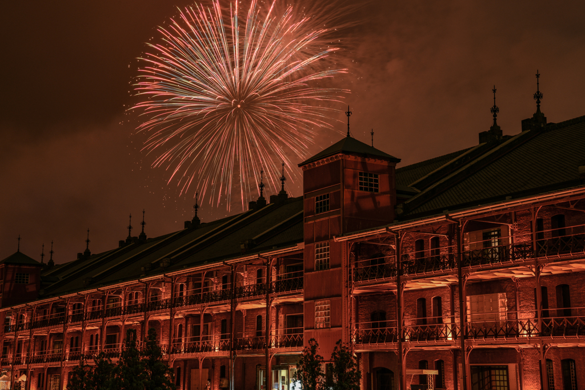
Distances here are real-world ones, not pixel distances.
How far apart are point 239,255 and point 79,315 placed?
2788cm

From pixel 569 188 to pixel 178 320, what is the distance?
39.2 m

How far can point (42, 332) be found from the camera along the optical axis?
7619 centimetres

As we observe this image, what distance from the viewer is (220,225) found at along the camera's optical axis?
229ft

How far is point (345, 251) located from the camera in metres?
40.5

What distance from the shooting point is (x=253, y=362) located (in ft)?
166

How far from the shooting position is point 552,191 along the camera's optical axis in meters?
29.7

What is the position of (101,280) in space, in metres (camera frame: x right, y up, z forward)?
(-19.44, -8.69, 71.38)

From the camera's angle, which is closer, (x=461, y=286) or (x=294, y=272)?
(x=461, y=286)

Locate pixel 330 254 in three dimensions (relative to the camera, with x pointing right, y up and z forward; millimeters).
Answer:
(2250, -3553, 41438)

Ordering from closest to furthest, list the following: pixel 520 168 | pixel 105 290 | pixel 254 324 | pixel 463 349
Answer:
1. pixel 463 349
2. pixel 520 168
3. pixel 254 324
4. pixel 105 290

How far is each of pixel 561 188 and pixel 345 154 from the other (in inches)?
539

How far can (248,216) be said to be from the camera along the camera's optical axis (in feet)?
217

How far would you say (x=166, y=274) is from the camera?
5444cm

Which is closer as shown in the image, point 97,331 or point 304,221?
point 304,221

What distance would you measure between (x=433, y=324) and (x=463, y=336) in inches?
69.8

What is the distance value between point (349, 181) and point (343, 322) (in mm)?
8400

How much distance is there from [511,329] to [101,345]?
39.7m

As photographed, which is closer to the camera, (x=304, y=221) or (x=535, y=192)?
(x=535, y=192)

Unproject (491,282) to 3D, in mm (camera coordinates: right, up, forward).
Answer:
(10068, -4449, 35375)

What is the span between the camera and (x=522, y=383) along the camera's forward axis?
3325 cm

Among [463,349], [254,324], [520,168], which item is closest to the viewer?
[463,349]

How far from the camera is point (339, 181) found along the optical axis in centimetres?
4188
